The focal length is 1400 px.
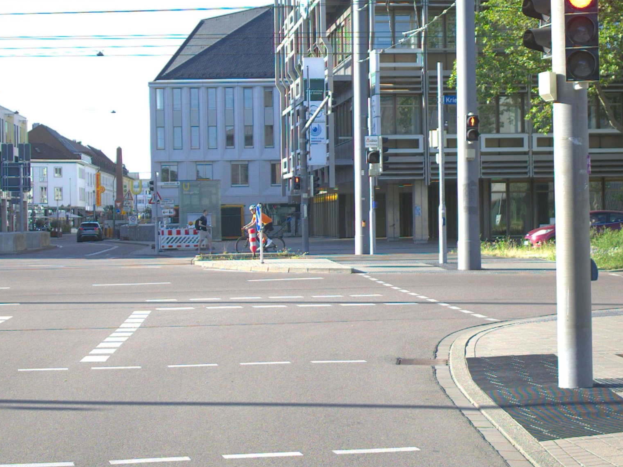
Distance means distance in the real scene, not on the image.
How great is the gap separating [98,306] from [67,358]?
730cm

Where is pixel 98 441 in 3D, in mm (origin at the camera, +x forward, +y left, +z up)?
(9157, 1394, -1355)

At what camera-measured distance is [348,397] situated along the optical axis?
1123cm

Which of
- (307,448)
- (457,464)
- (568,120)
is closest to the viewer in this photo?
(457,464)

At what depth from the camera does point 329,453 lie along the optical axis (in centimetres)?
864

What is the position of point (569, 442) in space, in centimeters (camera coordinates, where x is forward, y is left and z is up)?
(900, -166, -133)

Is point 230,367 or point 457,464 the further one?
point 230,367

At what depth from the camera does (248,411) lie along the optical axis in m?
10.3

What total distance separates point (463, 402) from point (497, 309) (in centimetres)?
955

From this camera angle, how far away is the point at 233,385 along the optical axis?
11.9 metres

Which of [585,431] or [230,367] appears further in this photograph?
[230,367]

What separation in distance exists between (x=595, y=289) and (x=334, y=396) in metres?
14.0

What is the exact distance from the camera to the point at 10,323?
60.4 ft

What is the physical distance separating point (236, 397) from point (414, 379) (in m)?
1.88

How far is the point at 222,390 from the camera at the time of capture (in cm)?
1160

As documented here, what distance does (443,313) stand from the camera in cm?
1965

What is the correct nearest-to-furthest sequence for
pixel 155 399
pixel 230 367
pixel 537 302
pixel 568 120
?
pixel 155 399
pixel 230 367
pixel 537 302
pixel 568 120

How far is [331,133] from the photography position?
66.9 metres

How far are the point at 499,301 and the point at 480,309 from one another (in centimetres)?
159

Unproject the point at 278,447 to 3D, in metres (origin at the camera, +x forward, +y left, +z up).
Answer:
(8.84, 0.21, -1.34)

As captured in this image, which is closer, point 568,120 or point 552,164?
point 552,164

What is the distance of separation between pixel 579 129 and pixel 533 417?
59.5 meters

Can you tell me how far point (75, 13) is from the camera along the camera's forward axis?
120ft
